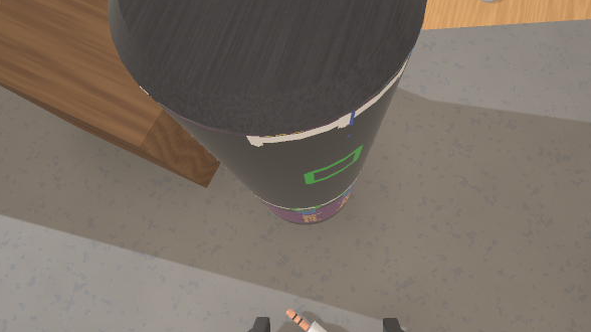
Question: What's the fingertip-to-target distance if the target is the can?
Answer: Approximately 14.2 cm

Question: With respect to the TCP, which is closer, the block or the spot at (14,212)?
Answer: The block

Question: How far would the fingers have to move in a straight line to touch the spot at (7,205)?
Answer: Approximately 19.4 cm

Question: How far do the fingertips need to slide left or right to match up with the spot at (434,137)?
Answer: 6.3 cm to the right

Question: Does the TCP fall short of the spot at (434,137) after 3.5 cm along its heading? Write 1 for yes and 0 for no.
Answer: 1

